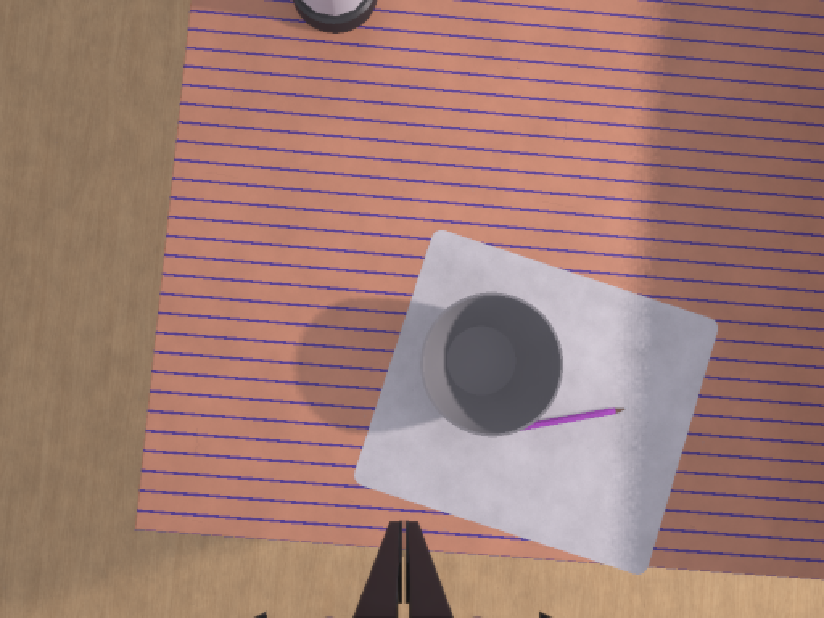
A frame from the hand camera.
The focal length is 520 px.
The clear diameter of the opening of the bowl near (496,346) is 12.3 cm.
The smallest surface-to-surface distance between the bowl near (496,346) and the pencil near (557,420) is 2.6 cm.
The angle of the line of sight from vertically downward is 3°.
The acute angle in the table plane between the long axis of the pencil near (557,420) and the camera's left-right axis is 10°.
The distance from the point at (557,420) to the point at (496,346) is 9.6 cm.
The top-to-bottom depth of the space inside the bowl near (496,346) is 6.0 cm.
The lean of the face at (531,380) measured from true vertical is 31°.
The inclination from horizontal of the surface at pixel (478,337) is 0°.
